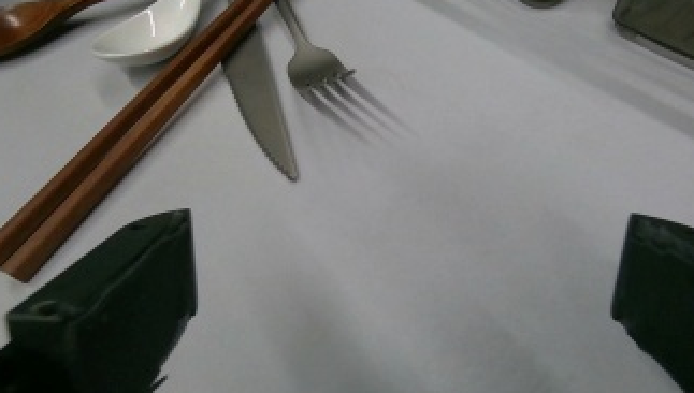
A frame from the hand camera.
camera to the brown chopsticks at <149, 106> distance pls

About 0.201 meters

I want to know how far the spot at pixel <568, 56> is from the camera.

About 0.185 meters

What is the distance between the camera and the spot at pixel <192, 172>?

About 0.182 meters

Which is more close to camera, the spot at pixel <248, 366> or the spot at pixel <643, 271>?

The spot at pixel <643, 271>

